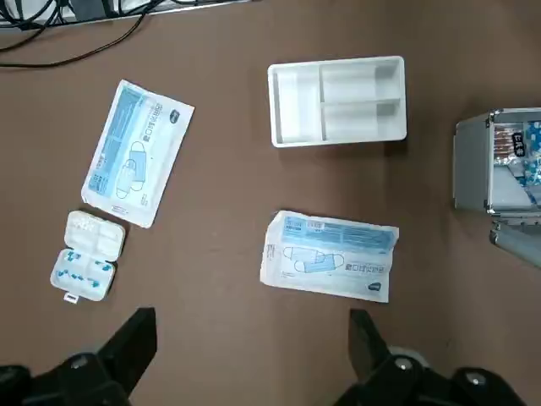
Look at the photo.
Query: How wide is the pill box at x=83, y=271, for grasping purposes? Measure in mm. Roughly is fine.
Result: 112 mm
Query: Roughly how long would you say the pill box at x=83, y=271 is? Measure in mm. Roughly is fine.
Result: 176 mm
Query: i need the depth for the pill box at x=83, y=271
Measure in mm. Roughly is fine.
Result: 629 mm
Query: Let me know the depth of the case at x=483, y=188. Measure in mm. Roughly is fine.
Result: 501 mm
